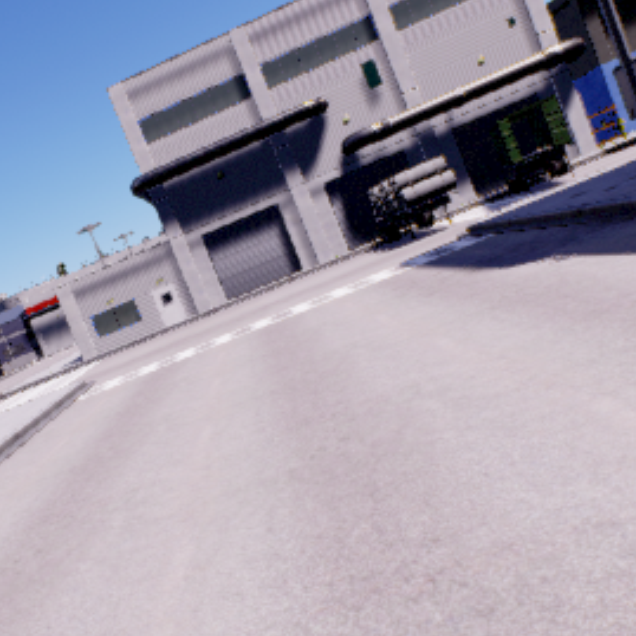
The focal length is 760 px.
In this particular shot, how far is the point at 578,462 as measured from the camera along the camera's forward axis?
19.3ft

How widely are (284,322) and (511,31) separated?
3199 centimetres

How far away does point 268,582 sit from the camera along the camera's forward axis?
5471 millimetres

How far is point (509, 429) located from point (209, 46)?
43.8 metres

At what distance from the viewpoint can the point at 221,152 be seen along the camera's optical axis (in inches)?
1803

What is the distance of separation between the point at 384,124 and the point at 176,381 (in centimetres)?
3069

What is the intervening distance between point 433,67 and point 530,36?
5.55 meters

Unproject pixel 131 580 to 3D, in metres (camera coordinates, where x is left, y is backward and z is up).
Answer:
(1.66, -6.39, -2.33)

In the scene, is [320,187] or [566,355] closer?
[566,355]

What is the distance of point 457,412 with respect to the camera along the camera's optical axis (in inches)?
317

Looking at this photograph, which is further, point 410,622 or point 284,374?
point 284,374

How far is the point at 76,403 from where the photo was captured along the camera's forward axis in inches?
935

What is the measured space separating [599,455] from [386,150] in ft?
143

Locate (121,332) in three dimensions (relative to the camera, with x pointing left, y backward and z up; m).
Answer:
(12.68, -46.97, -0.91)

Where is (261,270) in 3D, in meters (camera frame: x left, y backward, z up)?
(3.87, -47.93, 2.90)

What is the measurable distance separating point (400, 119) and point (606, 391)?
41.0m

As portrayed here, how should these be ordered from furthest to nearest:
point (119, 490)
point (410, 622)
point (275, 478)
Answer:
point (119, 490), point (275, 478), point (410, 622)

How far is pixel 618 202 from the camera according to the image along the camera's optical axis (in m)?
18.4

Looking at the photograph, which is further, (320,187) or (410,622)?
(320,187)

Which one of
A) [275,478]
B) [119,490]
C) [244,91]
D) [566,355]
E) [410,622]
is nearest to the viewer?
[410,622]

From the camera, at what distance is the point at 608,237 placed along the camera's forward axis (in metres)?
15.9

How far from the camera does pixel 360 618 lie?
459 centimetres

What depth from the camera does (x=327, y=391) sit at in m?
11.3
